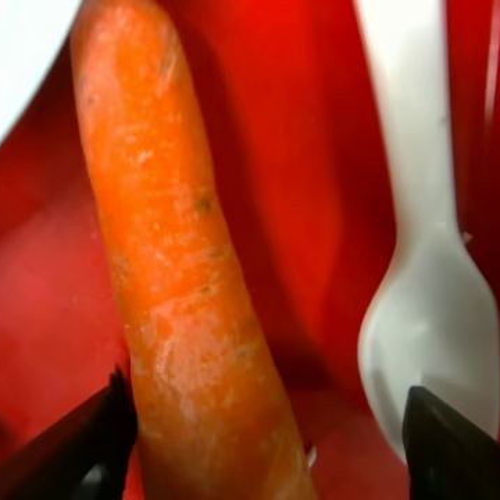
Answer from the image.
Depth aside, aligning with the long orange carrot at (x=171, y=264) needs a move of 1 cm left and 4 cm up.
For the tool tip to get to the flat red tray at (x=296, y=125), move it 1 cm right, 5 cm up and 3 cm forward.
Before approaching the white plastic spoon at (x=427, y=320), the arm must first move 3 cm right and 2 cm up.
